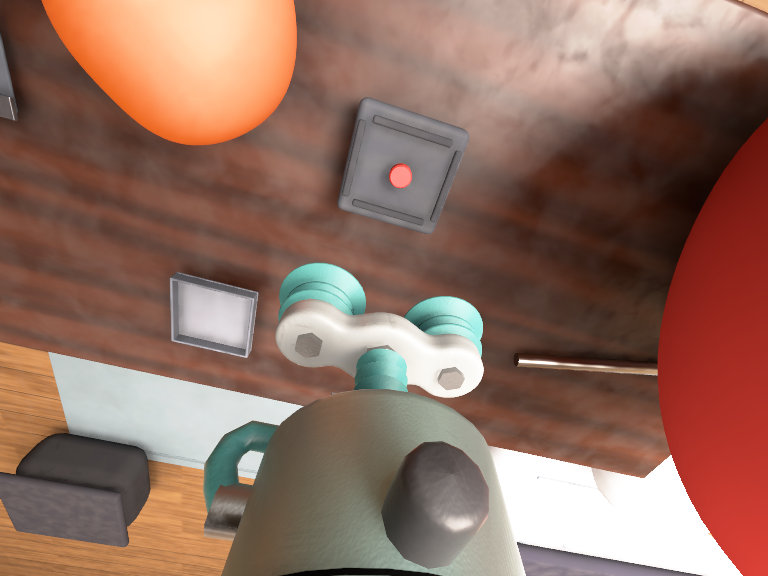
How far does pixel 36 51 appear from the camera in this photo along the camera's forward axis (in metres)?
0.270

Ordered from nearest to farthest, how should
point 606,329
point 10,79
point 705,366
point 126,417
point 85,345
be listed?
point 705,366 < point 10,79 < point 606,329 < point 85,345 < point 126,417

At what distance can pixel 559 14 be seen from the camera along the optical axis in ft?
0.827

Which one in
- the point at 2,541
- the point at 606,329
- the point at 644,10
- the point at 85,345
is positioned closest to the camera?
the point at 644,10

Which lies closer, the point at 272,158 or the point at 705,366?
the point at 705,366

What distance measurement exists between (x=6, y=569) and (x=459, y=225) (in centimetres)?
405.3

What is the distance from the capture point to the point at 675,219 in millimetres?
327

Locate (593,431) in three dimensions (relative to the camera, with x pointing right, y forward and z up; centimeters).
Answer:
(29.5, 48.1, -20.2)

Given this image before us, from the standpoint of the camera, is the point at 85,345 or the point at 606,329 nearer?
the point at 606,329

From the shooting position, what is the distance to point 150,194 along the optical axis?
325 millimetres

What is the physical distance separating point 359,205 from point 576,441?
46.4cm

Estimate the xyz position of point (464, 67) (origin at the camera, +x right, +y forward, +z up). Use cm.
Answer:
(6.4, 27.0, 17.4)

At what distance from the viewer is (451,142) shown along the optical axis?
0.262 m

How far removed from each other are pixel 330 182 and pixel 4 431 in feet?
7.836

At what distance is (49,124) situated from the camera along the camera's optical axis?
296 millimetres

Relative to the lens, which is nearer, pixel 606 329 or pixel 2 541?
pixel 606 329

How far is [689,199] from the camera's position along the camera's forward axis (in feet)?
1.041

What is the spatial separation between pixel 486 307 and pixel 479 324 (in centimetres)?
26.0

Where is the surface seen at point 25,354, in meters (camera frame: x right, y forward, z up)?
(-1.483, 1.413, -0.275)

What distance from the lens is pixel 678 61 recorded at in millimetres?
265

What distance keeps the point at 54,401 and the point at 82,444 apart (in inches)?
9.27

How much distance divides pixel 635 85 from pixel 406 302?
0.893 feet

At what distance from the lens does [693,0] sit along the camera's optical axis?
9.71 inches
